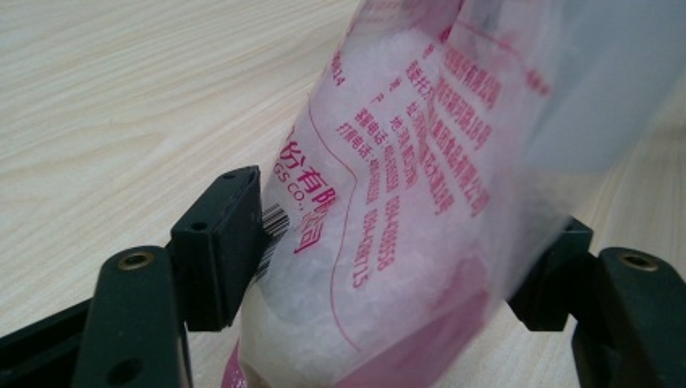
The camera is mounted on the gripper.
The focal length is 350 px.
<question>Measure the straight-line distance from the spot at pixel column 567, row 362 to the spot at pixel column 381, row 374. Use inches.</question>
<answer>Approximately 4.0 in.</answer>
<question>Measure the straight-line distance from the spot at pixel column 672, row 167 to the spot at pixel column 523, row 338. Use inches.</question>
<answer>Approximately 7.1 in.</answer>
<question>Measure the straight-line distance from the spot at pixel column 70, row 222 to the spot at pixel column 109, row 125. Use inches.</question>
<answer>Approximately 2.3 in.</answer>
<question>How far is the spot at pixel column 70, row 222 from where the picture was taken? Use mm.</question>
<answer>The depth is 137 mm.</answer>
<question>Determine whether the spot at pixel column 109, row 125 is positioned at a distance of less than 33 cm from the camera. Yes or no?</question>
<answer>yes</answer>
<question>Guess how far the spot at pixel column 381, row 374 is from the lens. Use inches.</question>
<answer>Roughly 2.6 in.</answer>
